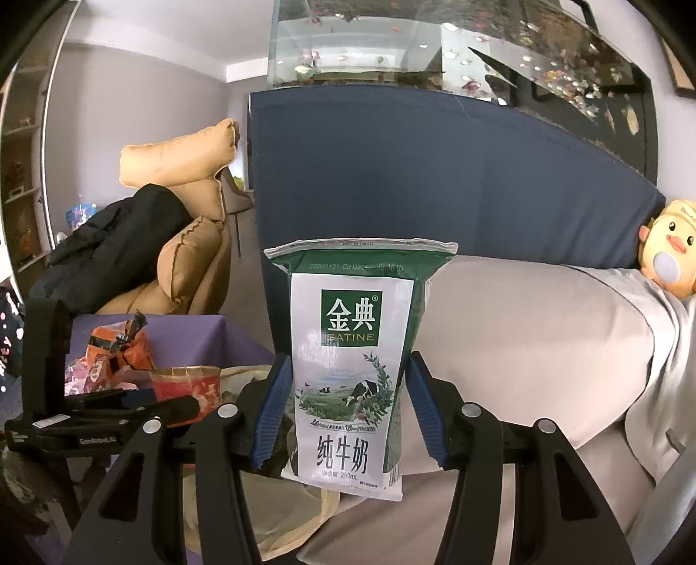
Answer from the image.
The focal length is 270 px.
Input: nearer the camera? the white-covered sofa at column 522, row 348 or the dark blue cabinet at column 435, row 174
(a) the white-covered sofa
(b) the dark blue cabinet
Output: a
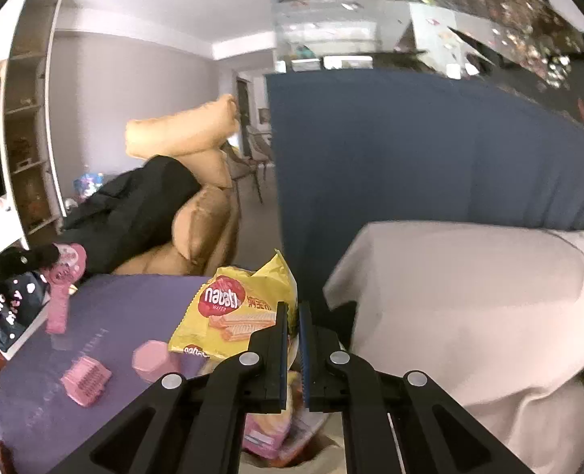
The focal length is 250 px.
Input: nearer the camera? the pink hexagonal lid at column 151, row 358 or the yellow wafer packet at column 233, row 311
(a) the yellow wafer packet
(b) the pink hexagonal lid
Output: a
